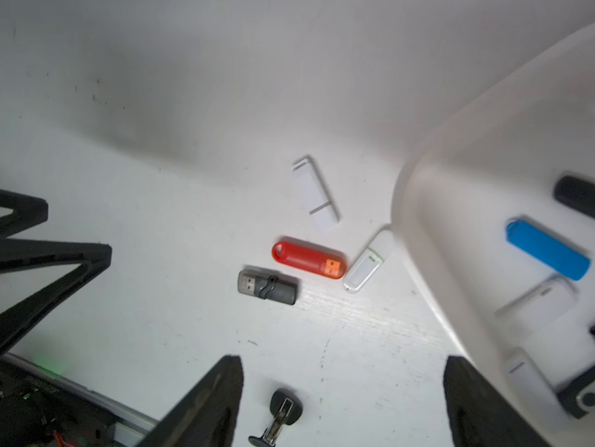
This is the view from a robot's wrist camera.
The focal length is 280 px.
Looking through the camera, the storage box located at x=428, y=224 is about 19.8 cm away.
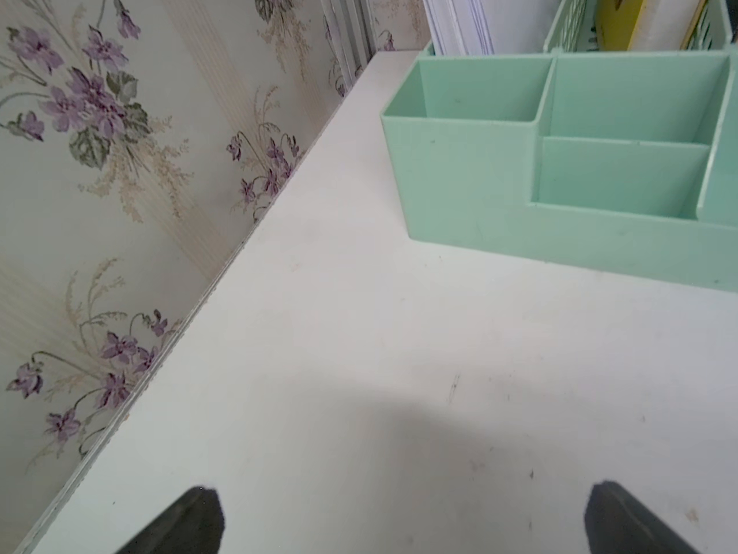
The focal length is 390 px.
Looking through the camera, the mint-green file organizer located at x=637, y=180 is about 19.6 cm away.
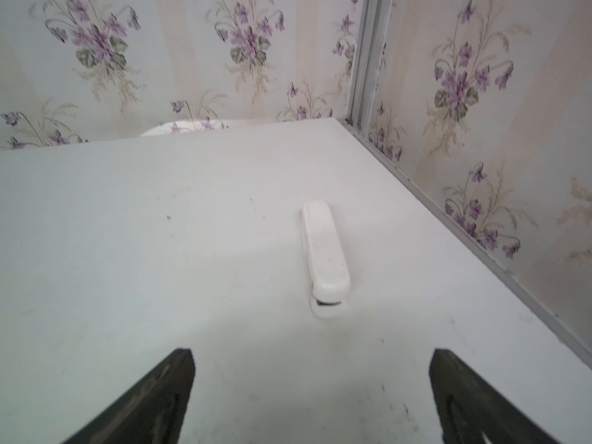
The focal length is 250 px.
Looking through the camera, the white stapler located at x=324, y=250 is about 19.8 cm away.
